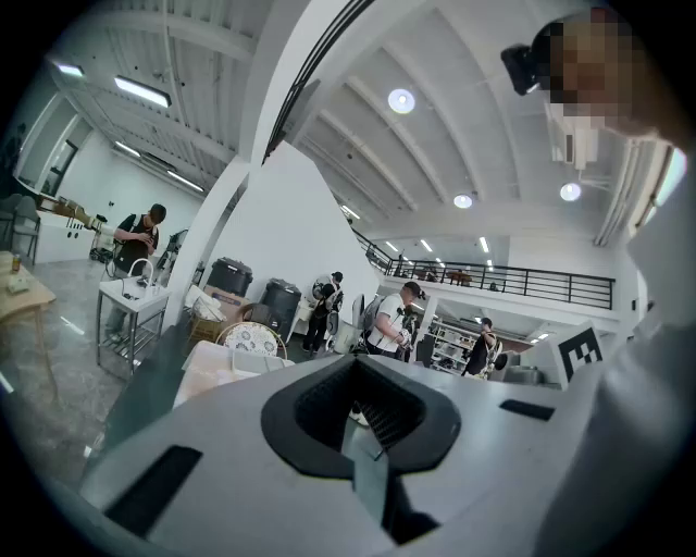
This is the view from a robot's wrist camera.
**Question:** What's the z-distance of the spot at pixel (389, 249) from the camera? Report lengths in m. A rough figure will do.
**Answer:** about 9.6 m

**Question:** Between the spot at pixel (289, 343) and the spot at pixel (405, 249), what's closest to the camera?
**Answer:** the spot at pixel (289, 343)

**Question:** What is the direct line distance between the spot at pixel (251, 347) and the spot at pixel (405, 249)? Report lengths in m. A rough figure will do.
**Answer:** about 9.3 m

**Question:** Depth estimate for the spot at pixel (251, 347), please. Report lengths in m. A rough figure will do.
**Answer:** about 1.1 m

**Question:** Is the spot at pixel (268, 257) nearer to the camera than the spot at pixel (495, 298), or the other way round?
**Answer:** the spot at pixel (268, 257)

